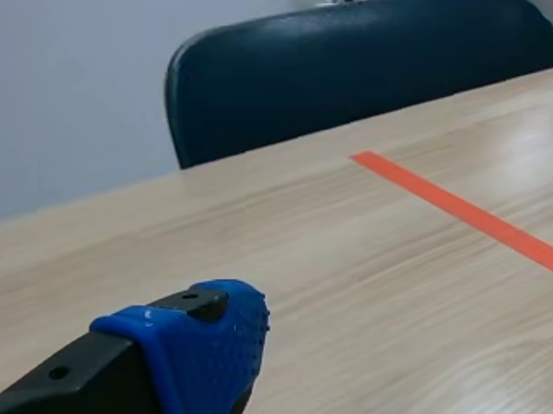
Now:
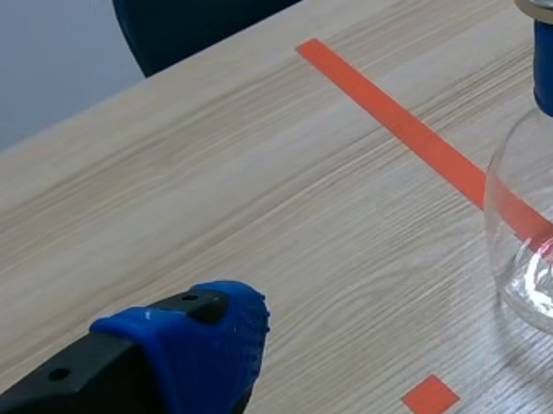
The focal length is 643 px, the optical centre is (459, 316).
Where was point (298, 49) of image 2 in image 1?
[352, 158]
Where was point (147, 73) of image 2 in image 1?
[183, 166]
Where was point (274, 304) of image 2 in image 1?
[379, 371]
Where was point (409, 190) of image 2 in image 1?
[509, 274]
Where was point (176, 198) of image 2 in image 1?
[236, 269]
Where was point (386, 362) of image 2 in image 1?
out of view
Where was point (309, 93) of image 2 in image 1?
[375, 191]
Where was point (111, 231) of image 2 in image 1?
[157, 295]
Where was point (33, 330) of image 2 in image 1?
hidden
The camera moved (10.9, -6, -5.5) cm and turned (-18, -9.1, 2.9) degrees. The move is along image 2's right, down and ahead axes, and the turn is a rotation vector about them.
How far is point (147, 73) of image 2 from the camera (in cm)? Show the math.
Match in image 1: (183, 166)
Lens distortion: small
With the camera's turn undone = (183, 166) rotated by (18, 9.1, -2.9) degrees = (258, -42)
Disparity in y = -42 − 73 = -115 px
Pixels from centre = -42 − 316 = -358 px
Depth = (focal length × move down − pixels from centre × move ahead) / disparity = (643 × (-6) − (-358) × (-5.5)) / (-115) = (-3858 − 1969) / (-115) = -5827 / (-115) = 50.7 cm
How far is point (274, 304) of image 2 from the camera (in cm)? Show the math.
Match in image 1: (379, 371)
Lens distortion: small
With the camera's turn undone = (379, 371) rotated by (18, 9.1, -2.9) degrees = (479, 168)
Disparity in x = 479 − 274 = 205 px
Pixels from centre = 479 − 459 = 20 px
Depth = (focal length × move right − pixels from centre × move ahead) / disparity = (643 × 10.9 − 20 × (-5.5)) / 205 = (7008.7 − (-110)) / 205 = 7118.7 / 205 = 34.7 cm
